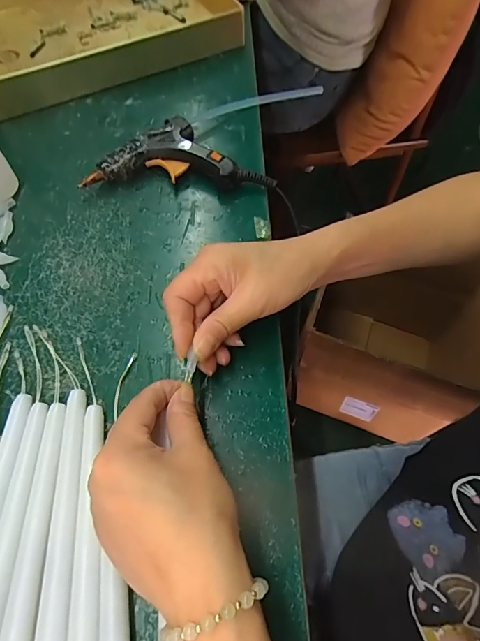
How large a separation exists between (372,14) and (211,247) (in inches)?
30.39

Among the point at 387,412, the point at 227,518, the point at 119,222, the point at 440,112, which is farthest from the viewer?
the point at 440,112

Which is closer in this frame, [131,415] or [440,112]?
[131,415]

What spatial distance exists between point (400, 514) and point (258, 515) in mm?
194

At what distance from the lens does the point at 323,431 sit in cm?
104.7

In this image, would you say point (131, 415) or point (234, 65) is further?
point (234, 65)

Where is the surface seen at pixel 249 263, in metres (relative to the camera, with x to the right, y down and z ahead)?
(0.006, -0.036, 0.252)

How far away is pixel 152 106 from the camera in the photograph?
439mm

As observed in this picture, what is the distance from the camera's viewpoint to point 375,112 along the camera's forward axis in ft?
2.797

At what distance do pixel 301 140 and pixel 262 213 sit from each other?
0.691 meters

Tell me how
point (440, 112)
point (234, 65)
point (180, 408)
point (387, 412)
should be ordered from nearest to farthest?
point (180, 408) < point (234, 65) < point (387, 412) < point (440, 112)

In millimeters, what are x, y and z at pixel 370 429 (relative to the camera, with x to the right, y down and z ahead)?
(334, 277, 1005)

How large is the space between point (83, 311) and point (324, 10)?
744 millimetres

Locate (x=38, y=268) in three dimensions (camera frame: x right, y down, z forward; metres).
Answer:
(-0.169, -0.043, 0.329)

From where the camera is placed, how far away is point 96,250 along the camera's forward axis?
339mm

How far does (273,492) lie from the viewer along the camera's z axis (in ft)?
0.807

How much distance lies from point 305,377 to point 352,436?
0.267m

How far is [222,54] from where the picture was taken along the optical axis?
486mm

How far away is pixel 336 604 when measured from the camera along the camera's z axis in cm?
39.8

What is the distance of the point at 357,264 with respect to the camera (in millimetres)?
296

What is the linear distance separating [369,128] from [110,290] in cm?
78.1

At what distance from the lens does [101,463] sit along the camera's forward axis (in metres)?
0.184

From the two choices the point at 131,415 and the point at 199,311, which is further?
the point at 199,311
